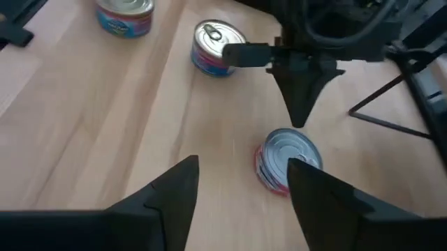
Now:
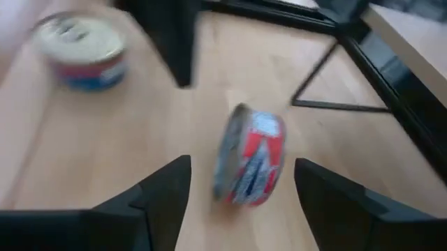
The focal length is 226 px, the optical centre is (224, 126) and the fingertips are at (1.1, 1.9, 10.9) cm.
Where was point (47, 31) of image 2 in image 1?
[202, 29]
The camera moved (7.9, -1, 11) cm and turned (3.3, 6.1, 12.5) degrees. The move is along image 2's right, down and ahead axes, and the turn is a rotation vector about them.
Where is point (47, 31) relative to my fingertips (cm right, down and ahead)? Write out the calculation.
In image 1: (202, 29)
Lens distortion: small
With the camera's turn undone = (202, 29) rotated by (-3.3, -6.1, -12.5) degrees = (159, 52)
Disparity in x = 159 - 47 = 112 px
Pixels from centre = 159 - 224 = -65 px
Depth = (focal length · move right - pixels from centre · move ahead) / disparity = (226 · 7.9 - (-65) · 11) / 112 = (1785.4 - (-715)) / 112 = 2500.4 / 112 = 22.3 cm
Right of the camera ≈ -17.7 cm
Down from the camera ≈ -9.5 cm
From the fingertips = (right, down, depth) - fingertips = (-17.7, -9.5, 22.3) - (1.1, 1.9, 10.9) = (-18.8, -11.4, 11.4) cm
Would the fingertips close on that exact spot? no
